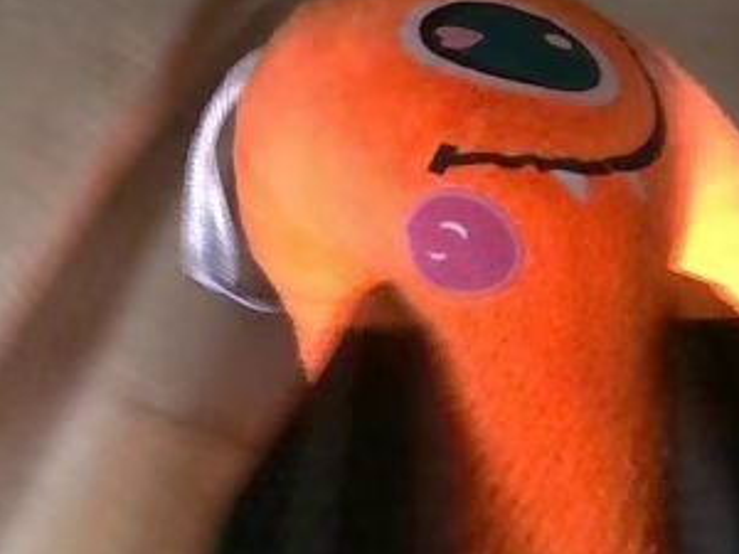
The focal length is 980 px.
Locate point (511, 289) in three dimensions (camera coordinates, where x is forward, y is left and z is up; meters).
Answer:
(0.081, -0.012, -0.001)

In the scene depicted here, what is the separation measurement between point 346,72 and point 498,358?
0.04m

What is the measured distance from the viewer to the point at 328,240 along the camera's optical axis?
0.321ft

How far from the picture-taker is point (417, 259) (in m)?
0.09

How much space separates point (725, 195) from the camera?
101 millimetres

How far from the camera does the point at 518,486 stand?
0.07 meters

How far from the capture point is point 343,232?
96 mm

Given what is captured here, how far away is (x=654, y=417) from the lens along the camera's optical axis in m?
0.08

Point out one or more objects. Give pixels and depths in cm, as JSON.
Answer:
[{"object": "orange plush", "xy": [548, 225], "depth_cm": 8.5}]

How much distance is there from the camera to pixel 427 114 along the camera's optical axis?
95mm

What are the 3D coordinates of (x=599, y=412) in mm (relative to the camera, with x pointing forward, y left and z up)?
(76, -18, -11)

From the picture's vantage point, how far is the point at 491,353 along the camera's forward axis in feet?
0.26
